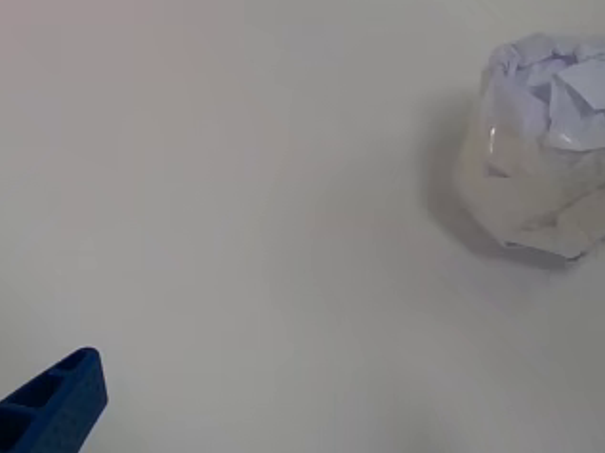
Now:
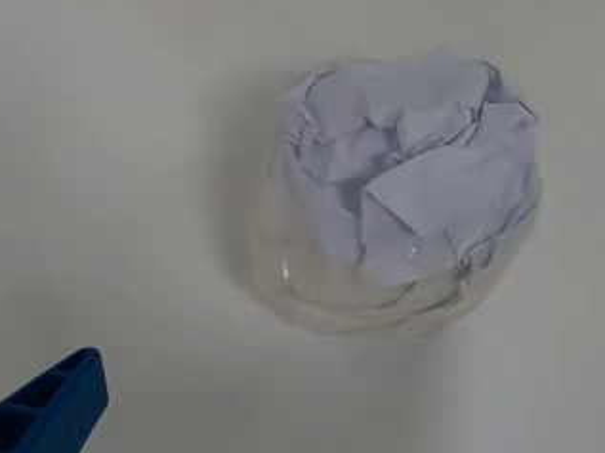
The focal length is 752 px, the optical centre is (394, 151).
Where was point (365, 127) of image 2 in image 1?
[552, 56]
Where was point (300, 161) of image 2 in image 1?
[508, 76]
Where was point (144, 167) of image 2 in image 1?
[375, 138]
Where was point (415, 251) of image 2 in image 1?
[585, 128]
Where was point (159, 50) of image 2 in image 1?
[392, 71]
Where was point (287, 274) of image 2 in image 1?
[491, 151]
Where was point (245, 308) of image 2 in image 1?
[440, 236]
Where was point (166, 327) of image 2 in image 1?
[381, 241]
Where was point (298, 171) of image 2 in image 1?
[506, 82]
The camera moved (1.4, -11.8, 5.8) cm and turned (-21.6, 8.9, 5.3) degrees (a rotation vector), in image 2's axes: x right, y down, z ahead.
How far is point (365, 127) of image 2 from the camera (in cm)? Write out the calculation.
In image 1: (552, 56)
Lens distortion: small
Corrected for the turn = (552, 56) rotated by (21.6, -8.9, -5.3) degrees = (420, -268)
Disparity in y = -268 − 127 = -395 px
Pixels from centre = -268 − 151 = -419 px
Depth = (focal length × move down − pixels from centre × move ahead) ÷ disparity = (752 × (-11.8) − (-419) × 5.8) ÷ (-395) = (-8873.6 − (-2430.2)) ÷ (-395) = -6443.4 ÷ (-395) = 16.3 cm
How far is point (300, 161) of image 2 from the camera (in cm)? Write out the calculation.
In image 1: (508, 76)
Lens distortion: small
Corrected for the turn = (508, 76) rotated by (21.6, -8.9, -5.3) degrees = (373, -241)
Disparity in y = -241 − 161 = -402 px
Pixels from centre = -241 − 151 = -392 px
Depth = (focal length × move down − pixels from centre × move ahead) ÷ disparity = (752 × (-11.8) − (-392) × 5.8) ÷ (-402) = (-8873.6 − (-2273.6)) ÷ (-402) = -6600 ÷ (-402) = 16.4 cm
